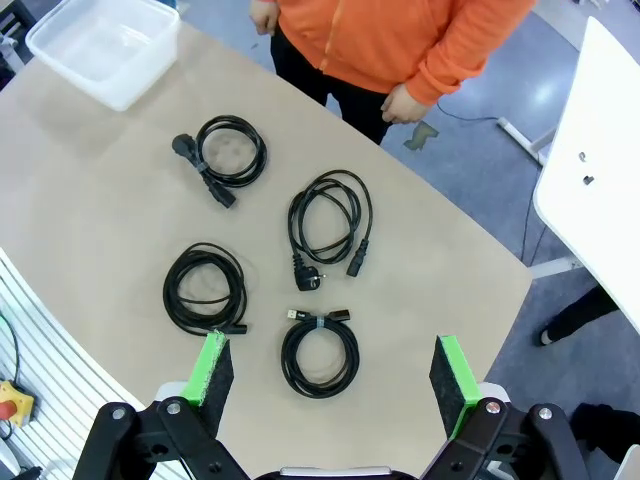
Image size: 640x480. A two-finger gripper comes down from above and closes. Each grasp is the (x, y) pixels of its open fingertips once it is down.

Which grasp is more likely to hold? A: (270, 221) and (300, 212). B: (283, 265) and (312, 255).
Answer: B

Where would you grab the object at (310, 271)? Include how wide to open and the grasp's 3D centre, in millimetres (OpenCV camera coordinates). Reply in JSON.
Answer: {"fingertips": [[283, 274], [325, 268]], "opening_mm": 66, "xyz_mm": [-27, 34, 566]}

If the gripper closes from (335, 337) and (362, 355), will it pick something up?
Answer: No

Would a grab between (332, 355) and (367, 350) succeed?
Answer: Yes

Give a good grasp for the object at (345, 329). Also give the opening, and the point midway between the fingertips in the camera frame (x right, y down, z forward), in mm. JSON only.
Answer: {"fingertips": [[273, 356], [303, 354]], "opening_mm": 45, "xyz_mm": [-51, 162, 535]}

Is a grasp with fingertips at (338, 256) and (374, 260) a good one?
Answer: Yes

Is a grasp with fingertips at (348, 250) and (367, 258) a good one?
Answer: Yes

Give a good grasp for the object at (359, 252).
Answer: [[347, 250], [367, 260]]

